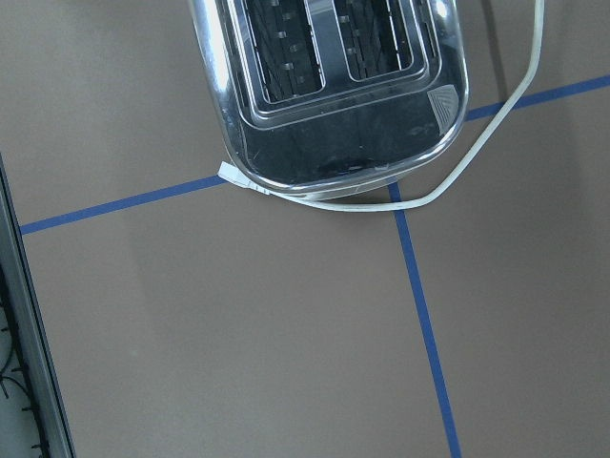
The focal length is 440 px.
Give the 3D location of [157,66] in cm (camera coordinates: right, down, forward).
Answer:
(-15.3, -17.1, 45.8)

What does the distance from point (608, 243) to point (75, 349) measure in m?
0.56

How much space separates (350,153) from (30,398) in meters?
0.46

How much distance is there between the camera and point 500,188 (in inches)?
16.95

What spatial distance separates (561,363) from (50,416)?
540 mm

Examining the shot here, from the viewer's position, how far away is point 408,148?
25.9 centimetres

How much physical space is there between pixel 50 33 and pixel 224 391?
1.384ft

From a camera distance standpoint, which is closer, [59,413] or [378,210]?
[378,210]

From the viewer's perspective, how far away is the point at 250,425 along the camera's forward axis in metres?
0.47

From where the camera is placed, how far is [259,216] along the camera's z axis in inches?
17.92

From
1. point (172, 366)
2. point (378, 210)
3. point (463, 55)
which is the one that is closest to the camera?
point (463, 55)

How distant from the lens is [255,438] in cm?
46.6

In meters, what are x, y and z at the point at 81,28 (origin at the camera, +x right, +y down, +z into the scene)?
(-0.236, -0.214, 0.465)

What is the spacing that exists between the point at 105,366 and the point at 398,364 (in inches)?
12.31

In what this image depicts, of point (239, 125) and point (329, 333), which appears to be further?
point (329, 333)

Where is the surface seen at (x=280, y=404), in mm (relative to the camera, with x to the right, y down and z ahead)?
(-25, 180, 461)

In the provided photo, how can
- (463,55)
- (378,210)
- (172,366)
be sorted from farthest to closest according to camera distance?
(172,366) > (378,210) > (463,55)

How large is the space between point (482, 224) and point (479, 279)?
54 millimetres

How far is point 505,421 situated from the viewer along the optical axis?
0.44 meters

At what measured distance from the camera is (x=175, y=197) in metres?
0.46

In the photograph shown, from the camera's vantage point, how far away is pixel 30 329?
0.48 metres

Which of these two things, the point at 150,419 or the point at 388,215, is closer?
the point at 388,215

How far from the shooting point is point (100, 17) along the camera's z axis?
462mm
